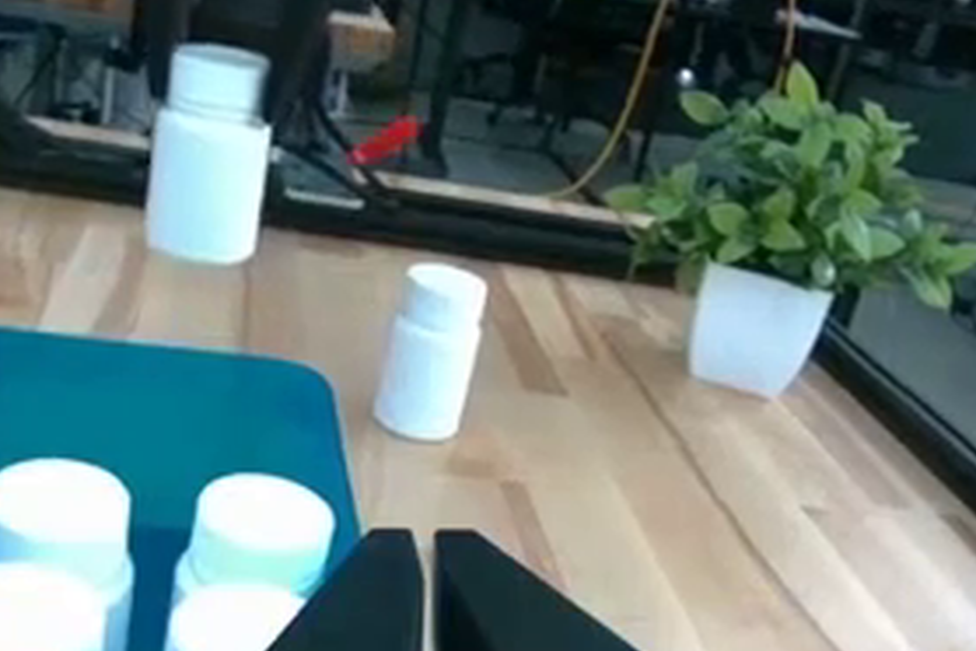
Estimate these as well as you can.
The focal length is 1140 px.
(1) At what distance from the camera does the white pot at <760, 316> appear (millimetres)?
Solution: Its depth is about 585mm.
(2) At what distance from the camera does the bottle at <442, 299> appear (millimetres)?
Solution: Its depth is about 477mm.
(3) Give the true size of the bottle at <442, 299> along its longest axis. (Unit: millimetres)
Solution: Somewhere around 76mm.
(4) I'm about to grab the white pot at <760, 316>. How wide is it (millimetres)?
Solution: Roughly 60mm.
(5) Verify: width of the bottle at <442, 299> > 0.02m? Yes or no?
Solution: Yes.
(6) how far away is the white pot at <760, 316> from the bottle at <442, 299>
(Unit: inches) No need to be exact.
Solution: It's about 8in.
